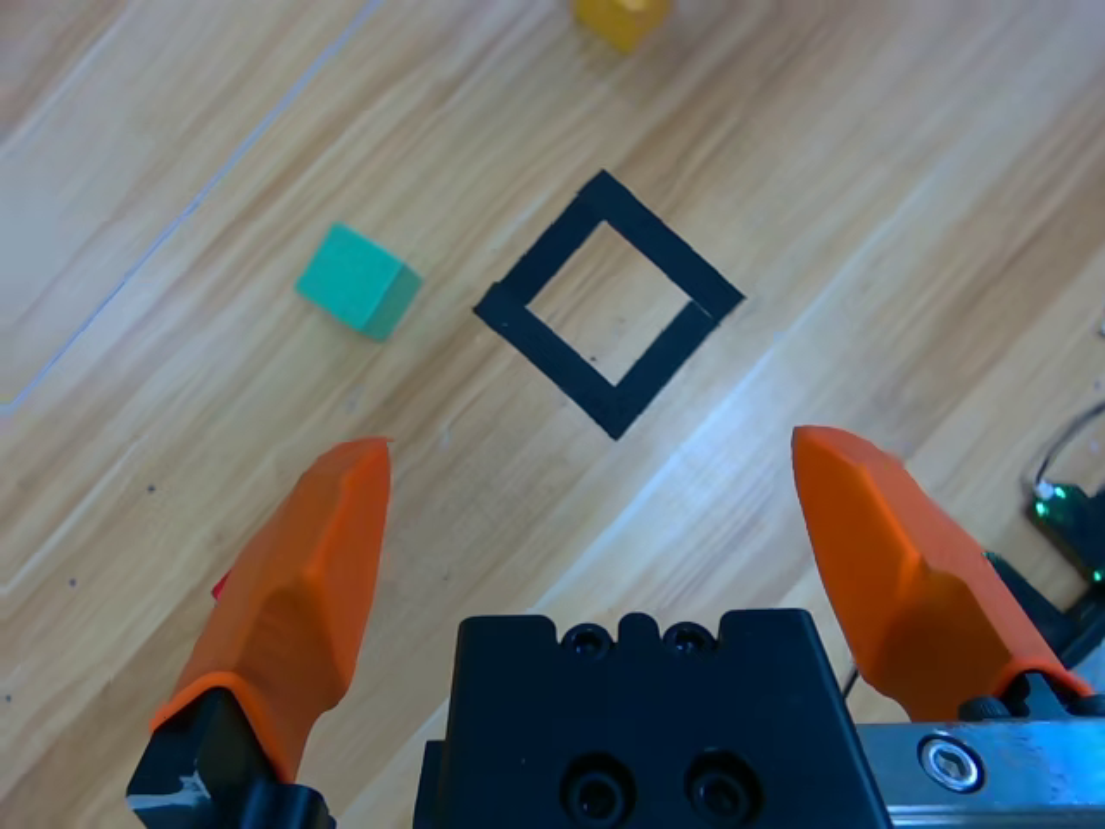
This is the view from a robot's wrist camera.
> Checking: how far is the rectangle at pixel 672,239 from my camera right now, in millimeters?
Close to 358mm.
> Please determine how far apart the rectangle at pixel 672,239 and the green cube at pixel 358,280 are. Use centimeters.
Around 16.2cm.
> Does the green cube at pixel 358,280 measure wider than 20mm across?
yes
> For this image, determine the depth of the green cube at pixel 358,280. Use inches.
12.7in or so.
